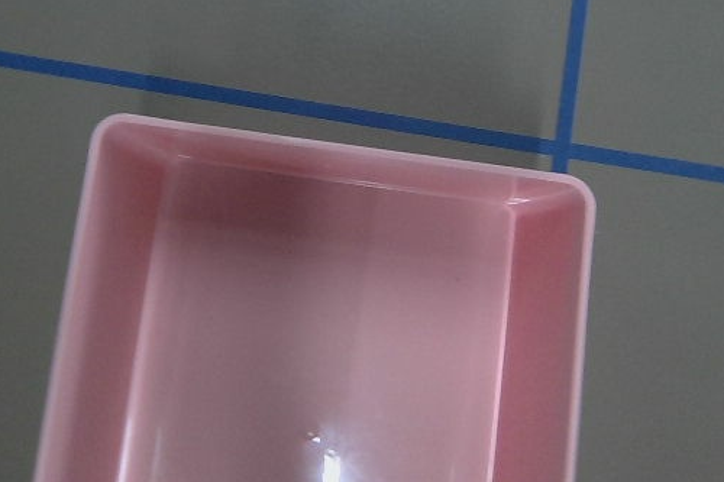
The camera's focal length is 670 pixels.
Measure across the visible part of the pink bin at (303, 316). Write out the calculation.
Real size ≈ 24.6 cm
Edge pixels: (64, 304), (582, 344)
Size in the image = √((582 - 64)² + (344 - 304)²) = 520 px
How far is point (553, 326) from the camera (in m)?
0.344
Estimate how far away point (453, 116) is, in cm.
43.4
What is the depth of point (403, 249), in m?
0.421
